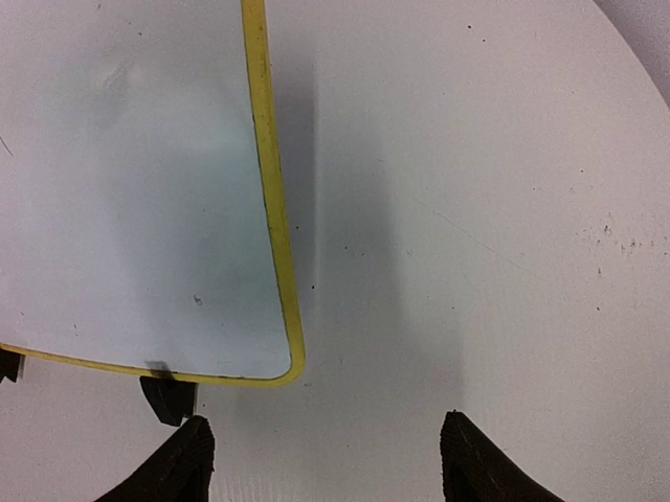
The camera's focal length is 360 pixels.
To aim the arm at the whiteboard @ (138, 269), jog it 7.7 centimetres left and 2.3 centimetres up.
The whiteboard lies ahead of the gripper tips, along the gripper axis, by 5.3 centimetres.
